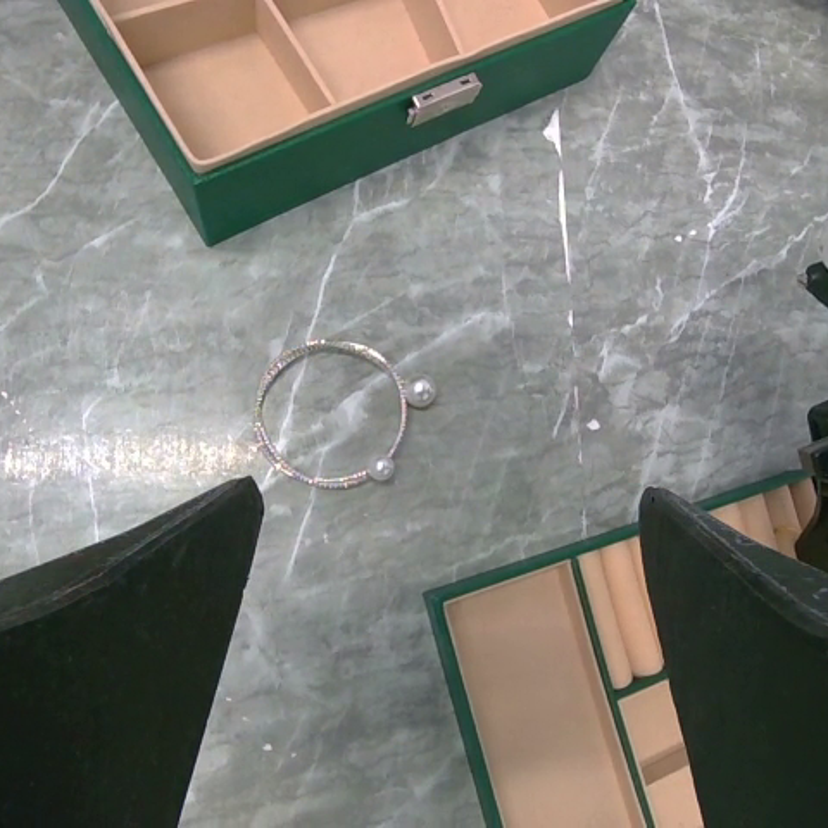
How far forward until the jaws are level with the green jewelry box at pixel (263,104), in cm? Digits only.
23.9
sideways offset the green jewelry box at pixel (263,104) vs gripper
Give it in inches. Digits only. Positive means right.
-3.9
